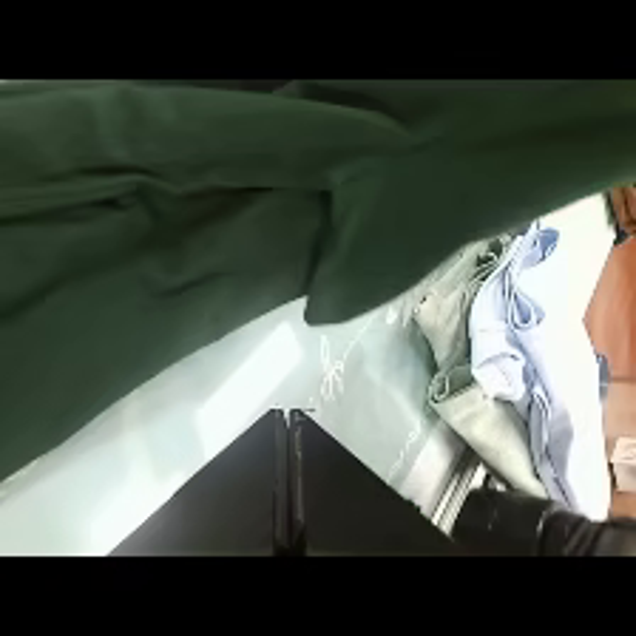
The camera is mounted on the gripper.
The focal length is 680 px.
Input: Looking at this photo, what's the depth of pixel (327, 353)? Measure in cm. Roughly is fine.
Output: Around 47 centimeters.
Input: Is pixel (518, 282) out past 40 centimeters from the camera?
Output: Yes.
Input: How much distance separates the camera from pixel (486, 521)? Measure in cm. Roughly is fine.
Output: Around 56 centimeters.
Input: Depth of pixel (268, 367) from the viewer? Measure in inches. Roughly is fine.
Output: Around 17 inches.
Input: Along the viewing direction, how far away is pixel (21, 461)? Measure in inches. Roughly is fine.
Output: Around 12 inches.
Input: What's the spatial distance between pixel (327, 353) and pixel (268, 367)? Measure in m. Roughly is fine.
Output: Around 0.06 meters.
